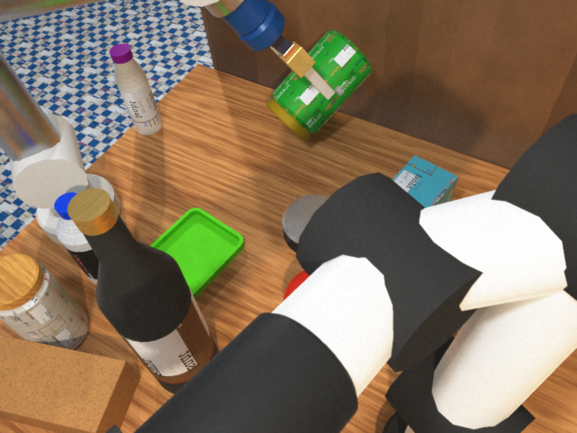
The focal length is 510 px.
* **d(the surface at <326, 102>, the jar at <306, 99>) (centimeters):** 2.8
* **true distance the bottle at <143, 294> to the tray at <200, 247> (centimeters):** 27.5
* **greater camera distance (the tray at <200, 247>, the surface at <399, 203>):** tray at <200, 247>
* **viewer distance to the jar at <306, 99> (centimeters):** 70.7
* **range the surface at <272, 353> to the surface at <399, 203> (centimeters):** 10.2
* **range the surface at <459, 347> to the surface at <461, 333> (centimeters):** 0.9
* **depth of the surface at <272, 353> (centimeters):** 20.9
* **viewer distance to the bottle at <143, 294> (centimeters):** 42.0
